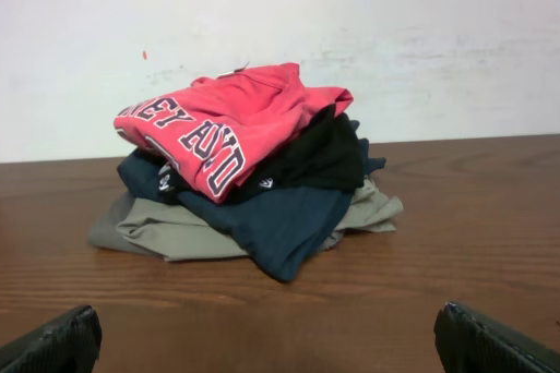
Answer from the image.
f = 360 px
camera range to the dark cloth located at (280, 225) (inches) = 13
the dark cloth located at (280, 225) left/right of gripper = right
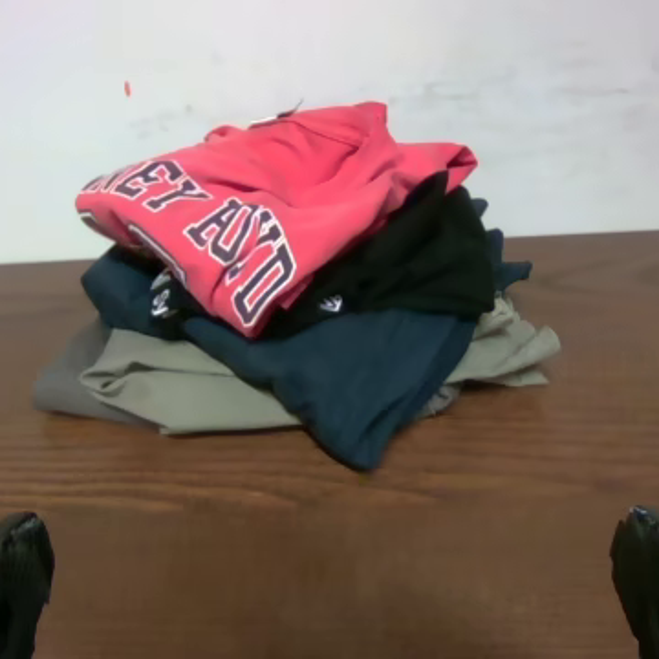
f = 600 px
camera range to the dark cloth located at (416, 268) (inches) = 14
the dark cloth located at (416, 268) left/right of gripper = right
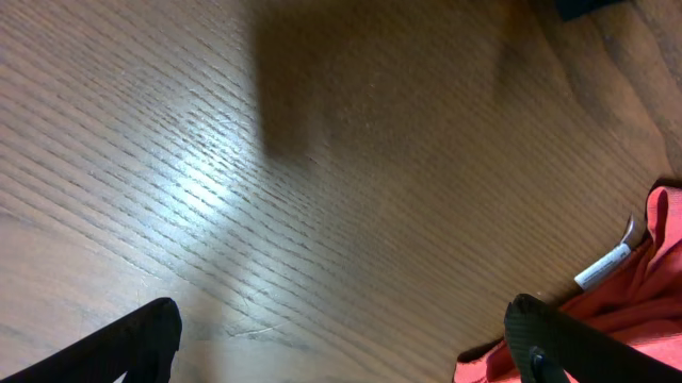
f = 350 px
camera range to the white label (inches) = 8
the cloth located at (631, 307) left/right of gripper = right
